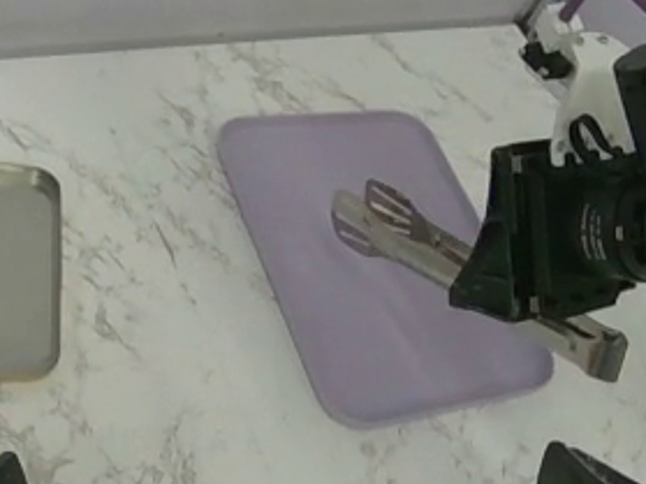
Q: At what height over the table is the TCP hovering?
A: 42.8 cm
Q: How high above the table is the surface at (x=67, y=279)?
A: 0.0 cm
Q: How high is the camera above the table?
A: 55.9 cm
